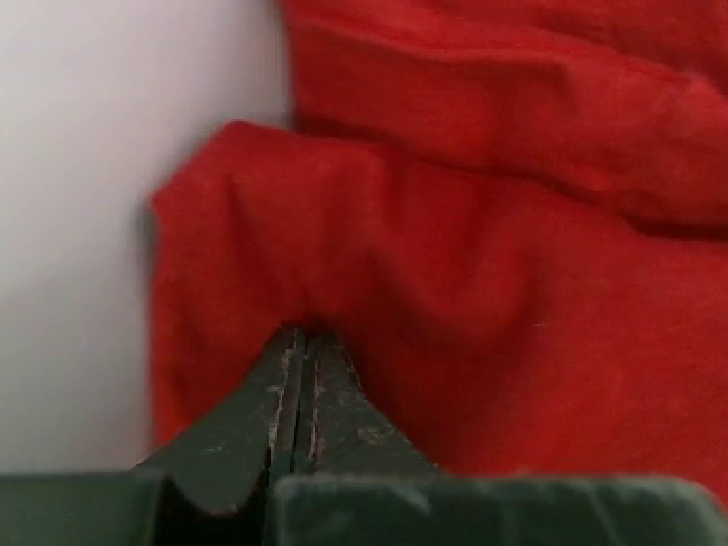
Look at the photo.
Q: Is point (338, 0) less than 0.055m away from where the picture was taken?
(A) No
(B) Yes
A: A
Q: If I'm looking through this camera, how far away is point (186, 302)?
(A) 0.045m
(B) 0.140m
(C) 0.065m
(D) 0.095m
A: B
Q: How far does point (594, 433) lie from the point of view of this shot?
(A) 0.066m
(B) 0.118m
A: B
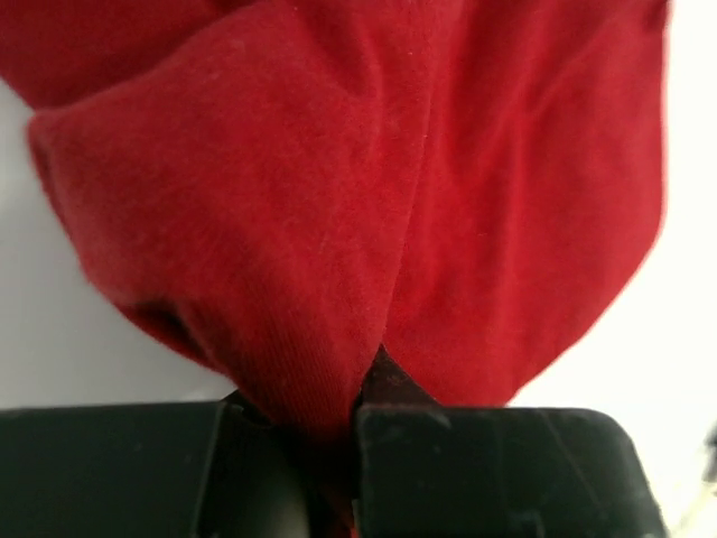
Q: Is point (73, 163) less than 0.05m away from where the picture was taken?
(A) No
(B) Yes
A: A
Q: If I'm looking through this camera, how far away is point (685, 411)?
(A) 0.476m
(B) 0.240m
A: A
Q: How far does point (280, 166) lie from the point of view of this shot?
(A) 0.510m
(B) 0.170m
(C) 0.098m
(D) 0.294m
A: C
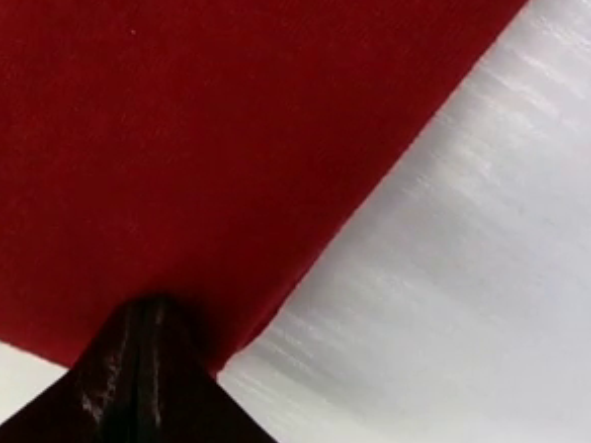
Q: Is point (304, 245) less than 0.06m away from where the picture was taken?
(A) No
(B) Yes
A: A
Q: If I'm looking through this camera, how far away is point (193, 229)?
(A) 0.073m
(B) 0.248m
(C) 0.135m
A: C
Q: How far does point (537, 261) lie from the point of view of this shot?
(A) 0.139m
(B) 0.082m
A: A
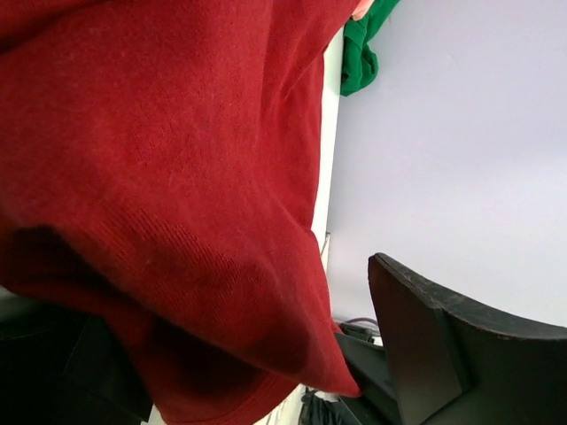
Q: Is point (200, 215) less than 0.2m away from where the picture was taken?
(A) No
(B) Yes
A: B
Q: If I'm looking through this camera, how far away is point (438, 76)?
(A) 1.008m
(B) 0.659m
(C) 1.541m
A: B
Q: How far does point (249, 298) lie from the point of view of this shot?
(A) 0.328m
(B) 0.175m
(C) 0.093m
(D) 0.050m
A: C
